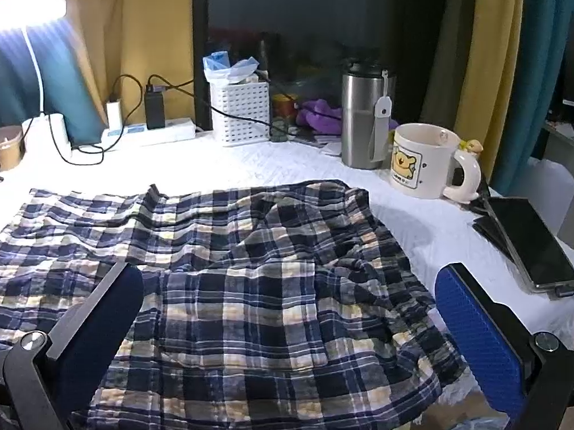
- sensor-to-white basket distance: 612 mm.
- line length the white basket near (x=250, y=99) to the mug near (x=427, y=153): 321 mm.
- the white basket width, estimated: 104 mm.
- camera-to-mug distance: 439 mm.
